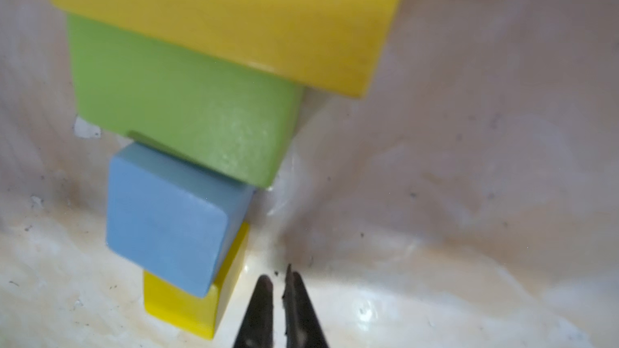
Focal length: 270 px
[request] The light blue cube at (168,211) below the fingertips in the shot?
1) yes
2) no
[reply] 2
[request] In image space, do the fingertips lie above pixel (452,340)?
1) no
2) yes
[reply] 2
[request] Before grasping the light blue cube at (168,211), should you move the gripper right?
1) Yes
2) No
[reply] 2
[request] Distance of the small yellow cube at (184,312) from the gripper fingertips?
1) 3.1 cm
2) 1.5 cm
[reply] 1
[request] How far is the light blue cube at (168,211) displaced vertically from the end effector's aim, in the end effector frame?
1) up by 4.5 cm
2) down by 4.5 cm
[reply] 1
